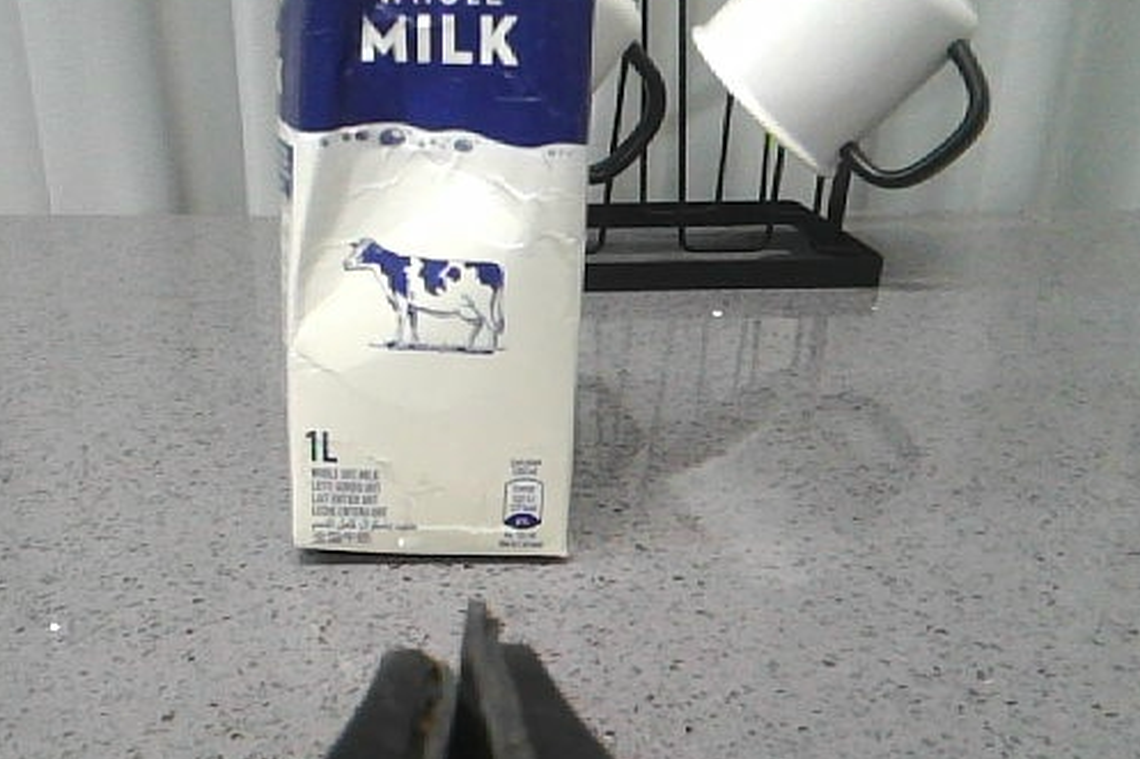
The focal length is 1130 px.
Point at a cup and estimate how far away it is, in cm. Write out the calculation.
Position in the image: (820, 47)
Opposite edges: (719, 76), (982, 76)
Size in the image = 982 − 719 = 263 px
Actual size ≈ 10.7 cm
Distance from the camera = focal length × actual size ÷ size in the image = 1130 × 10.7 ÷ 263 = 46.0 cm
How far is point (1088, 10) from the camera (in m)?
0.647
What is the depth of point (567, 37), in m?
0.244
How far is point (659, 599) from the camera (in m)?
0.286
